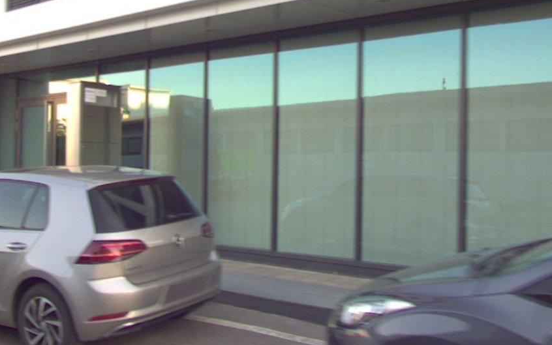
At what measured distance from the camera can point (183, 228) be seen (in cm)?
519

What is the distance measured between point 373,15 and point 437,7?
836 millimetres

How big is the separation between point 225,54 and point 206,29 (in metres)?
1.66

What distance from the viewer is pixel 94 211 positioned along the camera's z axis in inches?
188

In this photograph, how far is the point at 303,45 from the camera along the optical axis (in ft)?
33.1

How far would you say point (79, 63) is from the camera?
11.8 metres

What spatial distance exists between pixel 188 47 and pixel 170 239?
5.74 meters

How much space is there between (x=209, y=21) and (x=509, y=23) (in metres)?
3.65

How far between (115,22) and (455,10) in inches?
186

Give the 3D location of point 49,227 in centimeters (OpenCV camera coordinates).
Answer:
(-171, 41, 478)

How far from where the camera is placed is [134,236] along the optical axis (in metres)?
4.74

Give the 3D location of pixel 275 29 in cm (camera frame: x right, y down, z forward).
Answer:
(-2, -194, 912)

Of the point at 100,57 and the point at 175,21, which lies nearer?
the point at 175,21

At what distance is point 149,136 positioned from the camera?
1066 centimetres

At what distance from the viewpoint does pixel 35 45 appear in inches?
413

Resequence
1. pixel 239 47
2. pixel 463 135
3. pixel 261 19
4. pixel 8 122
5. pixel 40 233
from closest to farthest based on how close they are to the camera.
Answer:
pixel 40 233, pixel 463 135, pixel 261 19, pixel 239 47, pixel 8 122

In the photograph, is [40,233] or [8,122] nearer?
[40,233]

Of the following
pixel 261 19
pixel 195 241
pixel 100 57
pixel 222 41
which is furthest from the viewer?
pixel 100 57

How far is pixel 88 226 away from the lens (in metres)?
4.69

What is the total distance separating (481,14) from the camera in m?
8.18

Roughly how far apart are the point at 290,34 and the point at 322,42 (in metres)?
1.11

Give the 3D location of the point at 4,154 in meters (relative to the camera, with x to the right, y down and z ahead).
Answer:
(-5.94, -0.39, 13.68)

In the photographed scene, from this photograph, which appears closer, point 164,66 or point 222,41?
point 222,41
